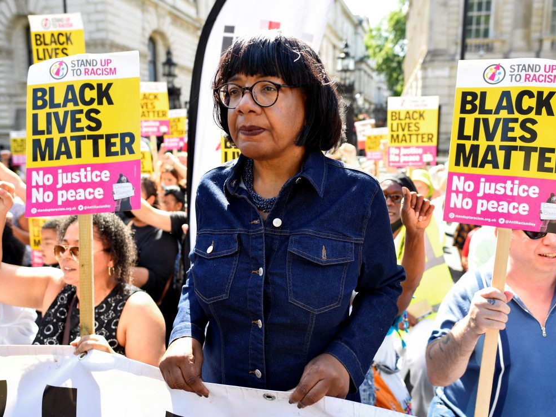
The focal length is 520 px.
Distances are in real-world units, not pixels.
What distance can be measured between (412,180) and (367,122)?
211 inches

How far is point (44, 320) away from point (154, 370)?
774 millimetres

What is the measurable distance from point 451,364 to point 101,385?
1.31 m

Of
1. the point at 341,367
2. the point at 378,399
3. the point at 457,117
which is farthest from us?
the point at 378,399

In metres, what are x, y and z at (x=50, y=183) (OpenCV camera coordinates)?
(-0.94, -0.10, 2.13)

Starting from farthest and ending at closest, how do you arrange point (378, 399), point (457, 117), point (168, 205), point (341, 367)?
point (168, 205), point (378, 399), point (457, 117), point (341, 367)

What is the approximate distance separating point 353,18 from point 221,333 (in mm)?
79940

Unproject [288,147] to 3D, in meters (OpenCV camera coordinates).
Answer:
(0.03, -0.20, 1.74)

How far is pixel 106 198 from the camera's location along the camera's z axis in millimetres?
2100

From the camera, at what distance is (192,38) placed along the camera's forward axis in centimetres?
3179

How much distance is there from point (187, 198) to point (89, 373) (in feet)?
5.23

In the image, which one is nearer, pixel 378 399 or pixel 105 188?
pixel 105 188

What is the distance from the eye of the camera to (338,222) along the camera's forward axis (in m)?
1.63

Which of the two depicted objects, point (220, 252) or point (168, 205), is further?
point (168, 205)

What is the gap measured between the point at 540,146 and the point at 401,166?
5194 mm

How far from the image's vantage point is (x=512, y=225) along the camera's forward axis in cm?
183

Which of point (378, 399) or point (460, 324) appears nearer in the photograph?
point (460, 324)

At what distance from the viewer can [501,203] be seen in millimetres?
1861

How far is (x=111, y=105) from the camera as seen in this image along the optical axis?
2.13 m

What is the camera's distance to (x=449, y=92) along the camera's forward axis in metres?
24.3

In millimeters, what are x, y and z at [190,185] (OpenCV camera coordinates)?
(-563, -149, 3335)

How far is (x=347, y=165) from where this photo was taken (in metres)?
1.81

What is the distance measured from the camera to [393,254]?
1740mm
